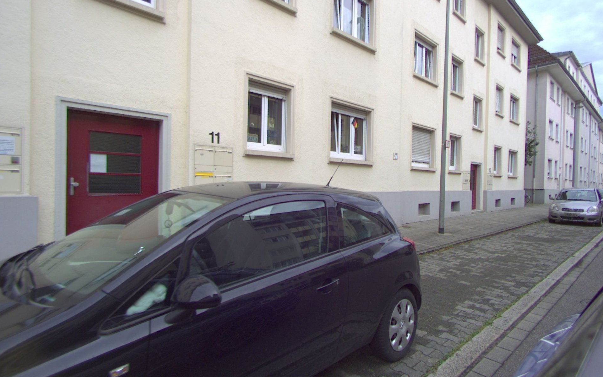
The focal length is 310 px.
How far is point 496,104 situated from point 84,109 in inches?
692

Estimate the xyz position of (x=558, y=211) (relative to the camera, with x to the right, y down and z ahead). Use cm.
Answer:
(1051, 91, 1303)

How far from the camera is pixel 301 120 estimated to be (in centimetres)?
706

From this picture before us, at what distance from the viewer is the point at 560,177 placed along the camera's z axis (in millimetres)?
27501

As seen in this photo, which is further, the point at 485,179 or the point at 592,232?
the point at 485,179

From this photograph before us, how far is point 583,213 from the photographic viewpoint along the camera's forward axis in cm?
1244

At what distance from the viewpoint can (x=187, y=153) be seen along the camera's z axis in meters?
5.46

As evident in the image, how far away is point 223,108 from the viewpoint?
19.0 ft

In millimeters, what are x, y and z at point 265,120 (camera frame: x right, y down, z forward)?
(-771, -1389, 6655)

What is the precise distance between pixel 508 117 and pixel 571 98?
20413 millimetres

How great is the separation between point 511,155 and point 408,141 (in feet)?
39.0

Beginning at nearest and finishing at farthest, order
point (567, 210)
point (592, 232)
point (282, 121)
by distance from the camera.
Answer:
point (282, 121) < point (592, 232) < point (567, 210)

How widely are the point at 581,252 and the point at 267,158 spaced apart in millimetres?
7262

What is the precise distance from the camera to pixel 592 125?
125 ft

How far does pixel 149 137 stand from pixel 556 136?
1249 inches

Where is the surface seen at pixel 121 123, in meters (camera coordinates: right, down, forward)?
(-2.84, -1.00, 4.93)

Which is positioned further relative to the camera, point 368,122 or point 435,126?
point 435,126

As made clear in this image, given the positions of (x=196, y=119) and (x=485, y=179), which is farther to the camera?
(x=485, y=179)

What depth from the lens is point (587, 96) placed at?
3202 centimetres

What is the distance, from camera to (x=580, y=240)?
895 cm

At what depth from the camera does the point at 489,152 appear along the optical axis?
15541mm

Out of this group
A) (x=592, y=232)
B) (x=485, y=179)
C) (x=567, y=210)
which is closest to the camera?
(x=592, y=232)

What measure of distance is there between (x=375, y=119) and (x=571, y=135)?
32580 millimetres
